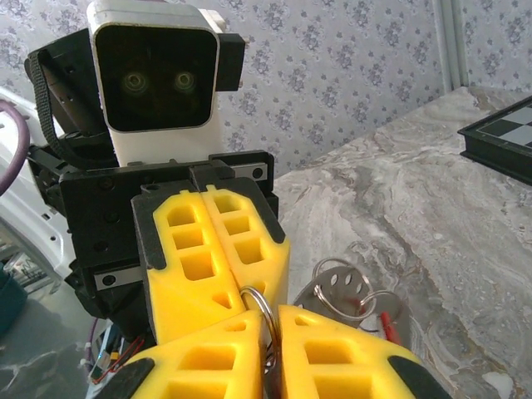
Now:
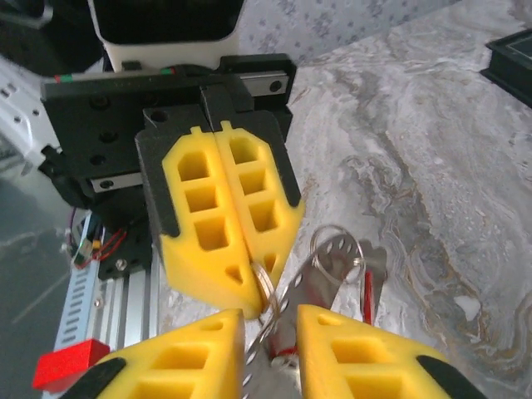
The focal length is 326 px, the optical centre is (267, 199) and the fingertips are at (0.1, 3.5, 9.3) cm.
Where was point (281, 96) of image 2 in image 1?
[264, 182]
